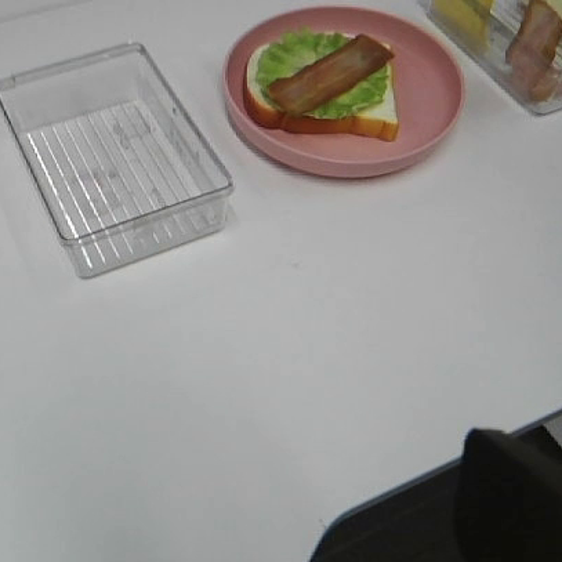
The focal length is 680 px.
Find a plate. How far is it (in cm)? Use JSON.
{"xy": [430, 90], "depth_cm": 61.4}
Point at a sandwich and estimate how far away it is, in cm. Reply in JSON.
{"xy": [311, 82], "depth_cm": 58.3}
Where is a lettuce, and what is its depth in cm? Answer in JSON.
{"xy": [298, 49], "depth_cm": 62.0}
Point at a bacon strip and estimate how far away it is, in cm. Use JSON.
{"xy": [344, 68], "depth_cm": 58.9}
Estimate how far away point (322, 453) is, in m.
0.430
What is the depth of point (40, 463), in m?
0.427
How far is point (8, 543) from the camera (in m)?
0.399
